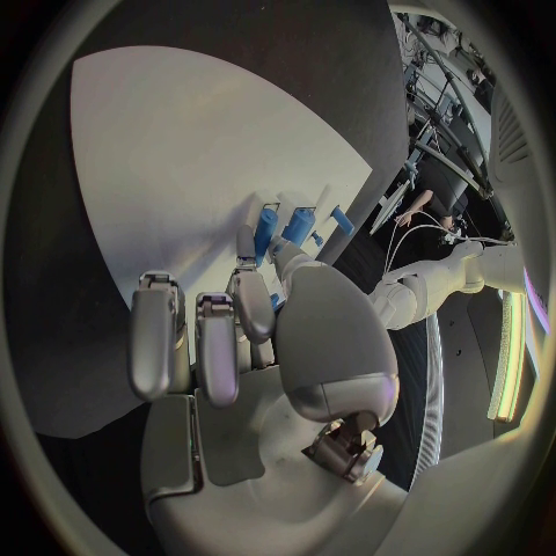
| distance the surface at (168, 227) to the surface at (313, 178) | 145mm |
| the surface at (356, 197) distance to camera | 307mm |
| greater camera distance (the surface at (168, 227), the surface at (313, 178)) | the surface at (313, 178) |
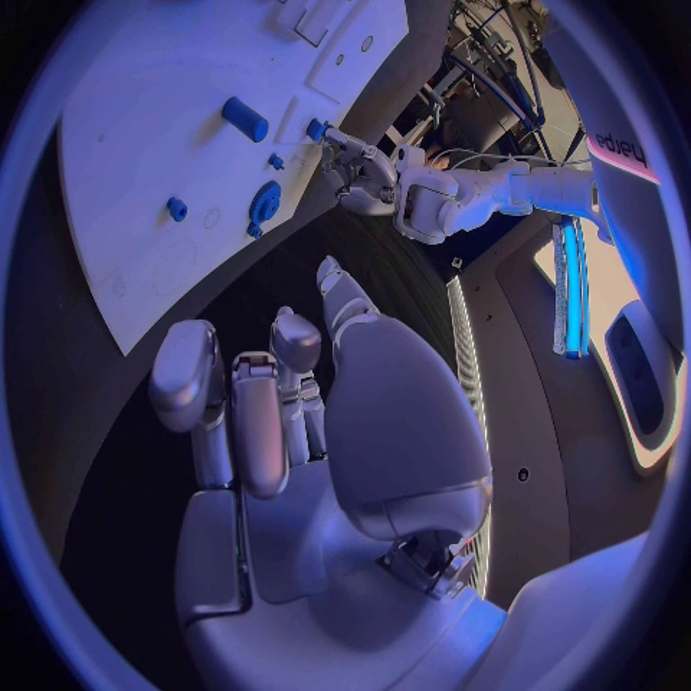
| distance the surface at (233, 197) to the surface at (170, 261) | 96mm |
| the surface at (170, 261) distance to camera | 151mm |
| greater camera distance (the surface at (233, 197), the surface at (315, 206)) | the surface at (315, 206) |
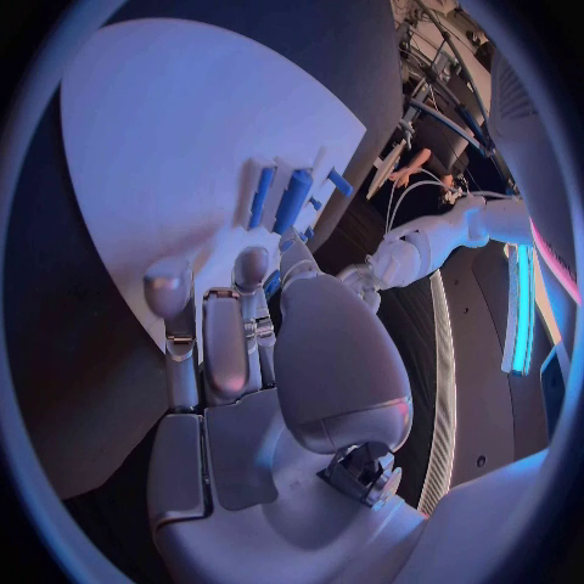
| distance the surface at (301, 228) to the surface at (151, 237) | 254mm |
| the surface at (151, 237) distance to camera | 78mm |
| greater camera distance (the surface at (274, 116), the surface at (232, 225)) | the surface at (232, 225) |
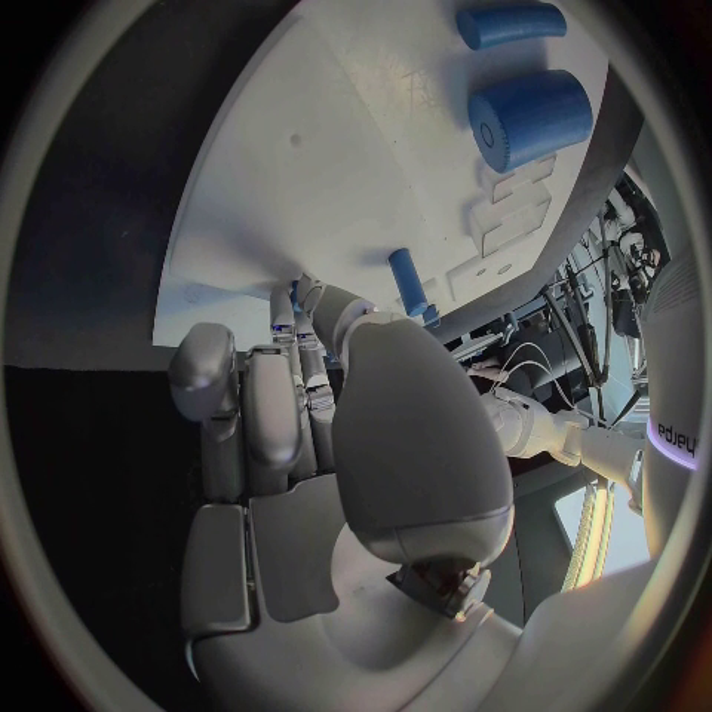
| distance the surface at (419, 178) to the surface at (521, 331) | 1797mm |
| the surface at (230, 270) distance to camera | 109mm |
| greater camera distance (the surface at (490, 337), the surface at (430, 230)) | the surface at (490, 337) |
